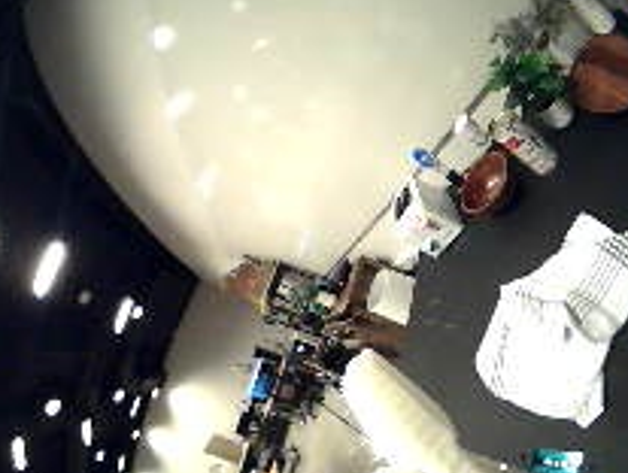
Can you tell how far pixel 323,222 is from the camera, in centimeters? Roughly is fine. That's 158 centimeters.
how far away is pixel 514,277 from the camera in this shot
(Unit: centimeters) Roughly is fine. Approximately 40 centimeters.
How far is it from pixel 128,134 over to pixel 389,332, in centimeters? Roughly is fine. My estimate is 277 centimeters.
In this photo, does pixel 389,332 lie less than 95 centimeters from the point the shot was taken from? no
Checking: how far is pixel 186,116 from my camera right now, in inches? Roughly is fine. The depth is 44 inches.
